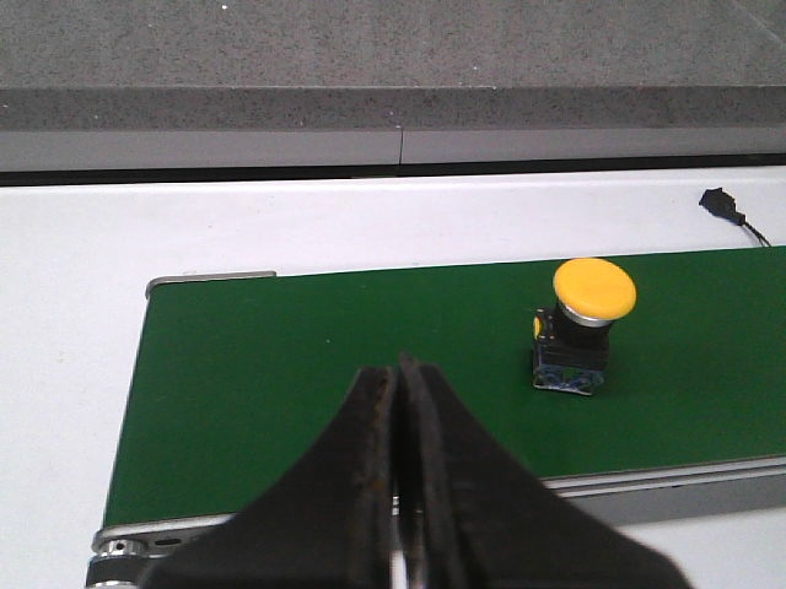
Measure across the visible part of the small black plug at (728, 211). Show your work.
Physical span ≈ 4.3 cm
Edge pixels: (705, 191), (743, 223)
Apparent span = √((743 − 705)² + (223 − 191)²) = 50 px
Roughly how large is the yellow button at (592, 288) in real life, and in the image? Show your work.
Physical span ≈ 3.7 cm
Edge pixels: (555, 288), (635, 288)
Apparent span = 635 − 555 = 80 px
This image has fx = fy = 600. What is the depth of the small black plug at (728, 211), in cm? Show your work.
Depth = focal length × physical span ÷ apparent span = 600 × 4.3 ÷ 50 = 51.6 cm
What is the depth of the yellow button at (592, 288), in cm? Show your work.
Depth = focal length × physical span ÷ apparent span = 600 × 3.7 ÷ 80 = 27.8 cm
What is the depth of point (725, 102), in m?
0.539
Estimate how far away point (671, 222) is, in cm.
54.2
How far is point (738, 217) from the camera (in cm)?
54.1
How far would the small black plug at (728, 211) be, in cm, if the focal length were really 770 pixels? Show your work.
Depth = focal length × physical span ÷ apparent span = 770 × 4.3 ÷ 50 = 66.2 cm
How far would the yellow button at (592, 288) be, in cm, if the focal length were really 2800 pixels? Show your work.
Depth = focal length × physical span ÷ apparent span = 2800 × 3.7 ÷ 80 = 129.5 cm
